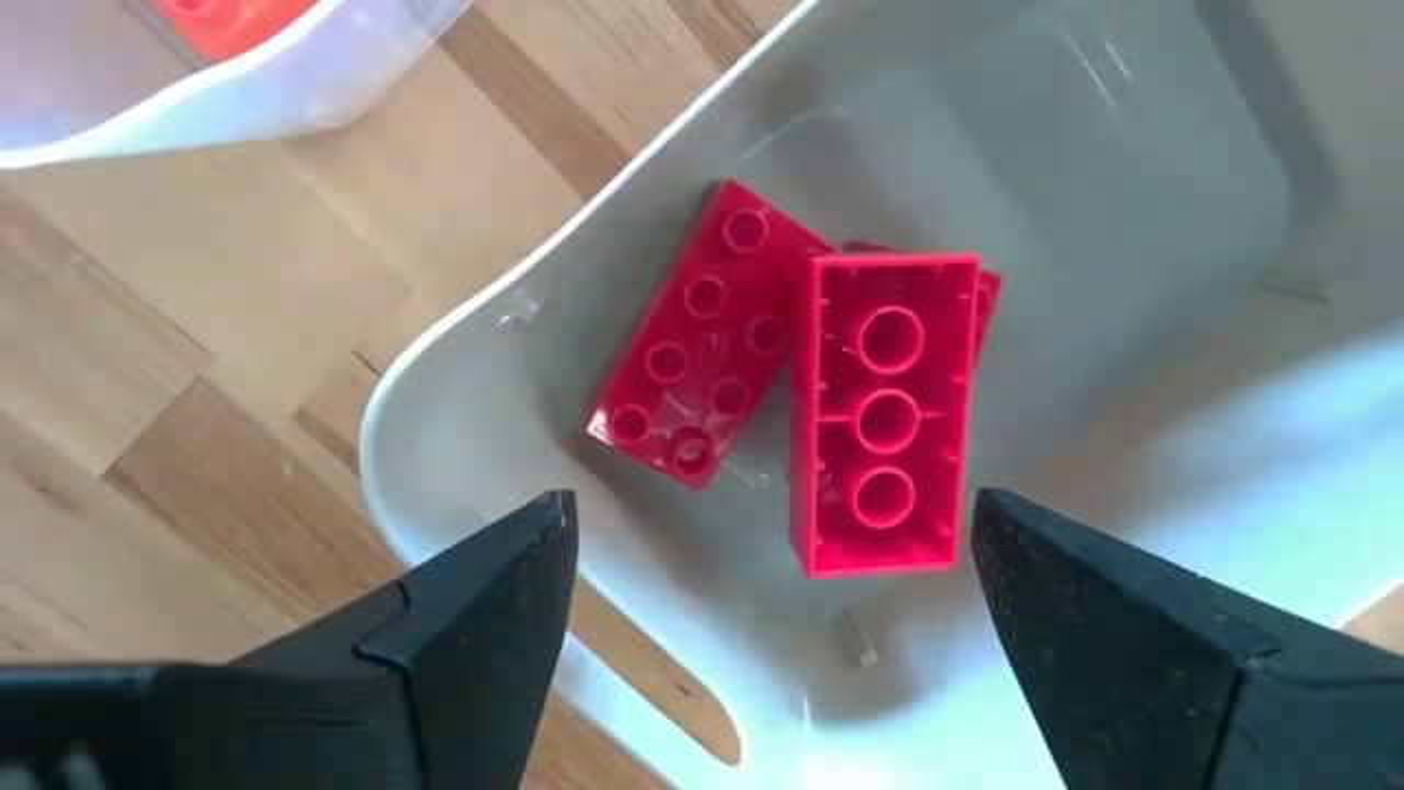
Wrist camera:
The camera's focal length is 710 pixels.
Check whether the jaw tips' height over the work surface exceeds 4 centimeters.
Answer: yes
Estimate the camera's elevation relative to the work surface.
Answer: about 17.8 centimeters
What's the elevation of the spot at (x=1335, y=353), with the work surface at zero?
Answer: about 3.6 centimeters
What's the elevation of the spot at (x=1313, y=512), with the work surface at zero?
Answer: about 6.4 centimeters
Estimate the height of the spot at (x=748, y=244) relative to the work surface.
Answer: about 2.6 centimeters
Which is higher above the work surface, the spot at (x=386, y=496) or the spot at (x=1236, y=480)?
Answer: the spot at (x=386, y=496)
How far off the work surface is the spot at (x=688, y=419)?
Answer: about 2.5 centimeters
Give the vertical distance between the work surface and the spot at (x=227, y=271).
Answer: about 0.0 centimeters
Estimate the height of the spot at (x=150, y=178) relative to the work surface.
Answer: about 0.0 centimeters
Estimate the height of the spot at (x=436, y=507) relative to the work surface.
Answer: about 7.4 centimeters
